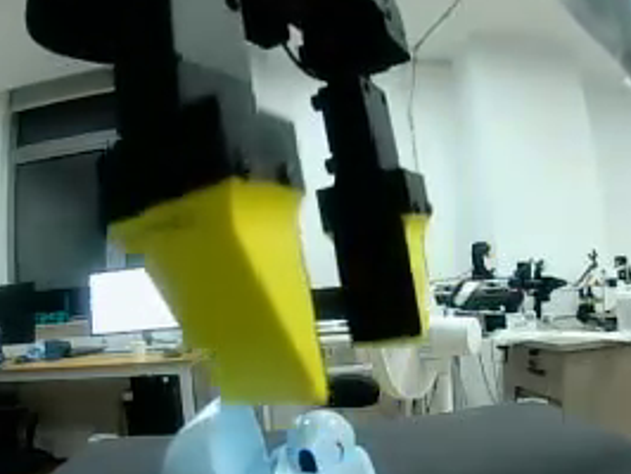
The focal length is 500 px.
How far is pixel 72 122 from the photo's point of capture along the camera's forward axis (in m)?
2.999

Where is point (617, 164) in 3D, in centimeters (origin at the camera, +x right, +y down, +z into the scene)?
(191.2, -53.6, 276.0)

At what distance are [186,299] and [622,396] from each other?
1799 millimetres

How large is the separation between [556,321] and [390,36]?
216.3cm

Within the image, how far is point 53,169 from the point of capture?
296.6 centimetres

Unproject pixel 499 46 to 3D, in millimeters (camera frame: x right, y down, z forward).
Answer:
(1138, -1246, 2858)

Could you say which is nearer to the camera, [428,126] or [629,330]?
[629,330]

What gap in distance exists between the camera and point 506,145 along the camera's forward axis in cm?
274.7

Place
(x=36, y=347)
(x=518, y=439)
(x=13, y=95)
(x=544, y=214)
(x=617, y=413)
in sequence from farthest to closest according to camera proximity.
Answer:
(x=13, y=95)
(x=544, y=214)
(x=36, y=347)
(x=617, y=413)
(x=518, y=439)

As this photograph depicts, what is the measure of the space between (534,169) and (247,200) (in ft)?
9.757

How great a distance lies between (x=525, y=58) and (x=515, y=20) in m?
0.277

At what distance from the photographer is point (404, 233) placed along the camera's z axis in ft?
0.426

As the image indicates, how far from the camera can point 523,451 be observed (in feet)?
1.565

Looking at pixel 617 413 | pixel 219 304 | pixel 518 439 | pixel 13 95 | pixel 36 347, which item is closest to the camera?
pixel 219 304

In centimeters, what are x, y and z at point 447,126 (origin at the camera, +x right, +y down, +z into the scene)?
(79.6, -69.4, 295.0)

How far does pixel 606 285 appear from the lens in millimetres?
2201

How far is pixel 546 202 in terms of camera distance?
2692 mm

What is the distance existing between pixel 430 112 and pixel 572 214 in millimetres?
1052

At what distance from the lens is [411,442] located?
56.4cm

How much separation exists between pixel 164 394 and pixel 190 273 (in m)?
2.173

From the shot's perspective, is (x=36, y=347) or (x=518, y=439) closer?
(x=518, y=439)

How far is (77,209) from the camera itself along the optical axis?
9.581 feet

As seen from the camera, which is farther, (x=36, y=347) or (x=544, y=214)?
(x=544, y=214)
